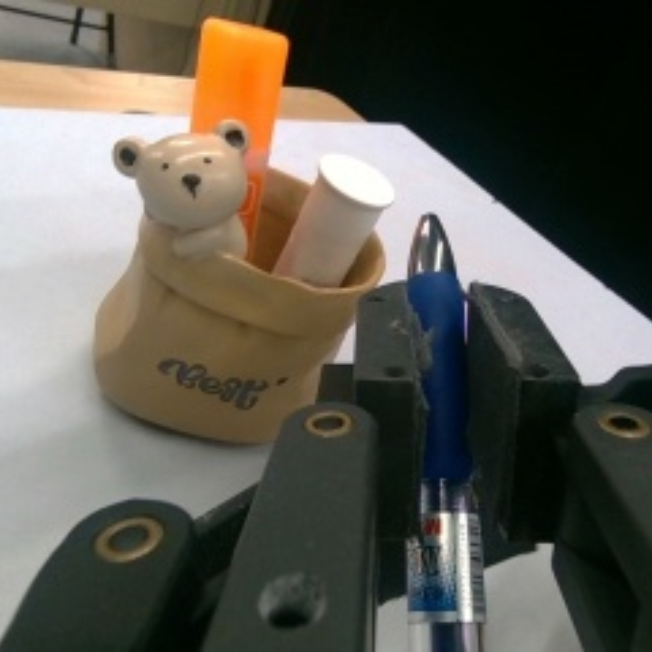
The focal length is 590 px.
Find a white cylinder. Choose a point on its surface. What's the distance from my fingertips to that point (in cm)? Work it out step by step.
Where the fingertips would meet: at (429, 336), depth ≈ 11.2 cm
White cylinder: at (351, 191), depth ≈ 18.3 cm
Forward = object depth - fingertip depth = 18.3 - 11.2 = 7.1 cm
Right of the fingertips ≈ -1.8 cm
Down from the fingertips ≈ -4.4 cm
Distance = √(forward² + right² + down²) = √(7.1² + (-1.8)² + (-4.4)²) = 8.5 cm
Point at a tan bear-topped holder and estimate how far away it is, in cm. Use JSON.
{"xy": [218, 332], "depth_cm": 17.6}
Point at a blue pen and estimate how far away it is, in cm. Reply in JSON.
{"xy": [444, 550], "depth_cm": 8.1}
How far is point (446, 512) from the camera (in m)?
0.084
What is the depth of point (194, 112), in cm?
18.2
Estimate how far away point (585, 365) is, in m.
0.364
